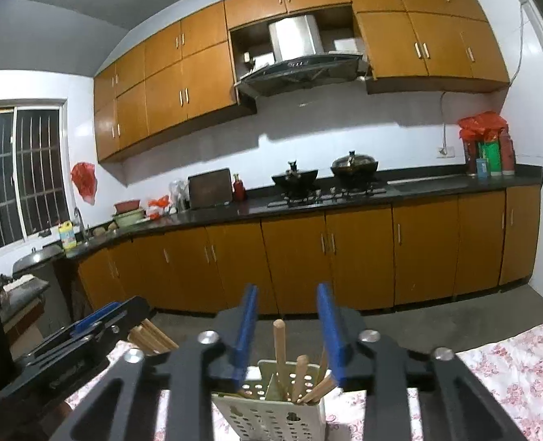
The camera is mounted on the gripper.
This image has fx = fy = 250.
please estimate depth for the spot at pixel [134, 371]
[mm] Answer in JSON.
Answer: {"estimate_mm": 63}
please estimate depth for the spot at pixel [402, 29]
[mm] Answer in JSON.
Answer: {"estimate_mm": 1127}
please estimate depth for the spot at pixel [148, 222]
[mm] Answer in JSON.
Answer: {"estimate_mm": 2036}
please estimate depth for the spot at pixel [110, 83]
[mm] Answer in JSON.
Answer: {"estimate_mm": 1816}
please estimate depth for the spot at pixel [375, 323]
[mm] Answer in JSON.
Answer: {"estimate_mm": 1360}
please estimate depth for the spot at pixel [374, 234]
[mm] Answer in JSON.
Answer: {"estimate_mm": 1319}
